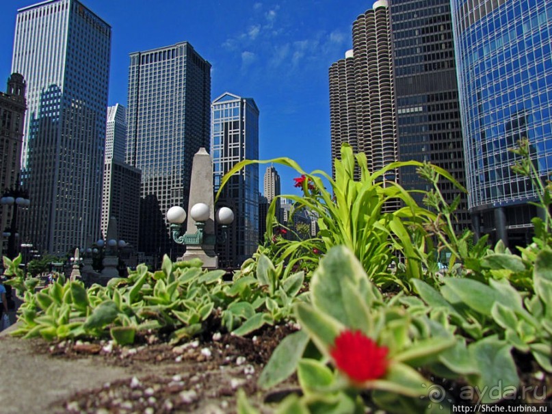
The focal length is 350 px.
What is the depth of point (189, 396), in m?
1.35
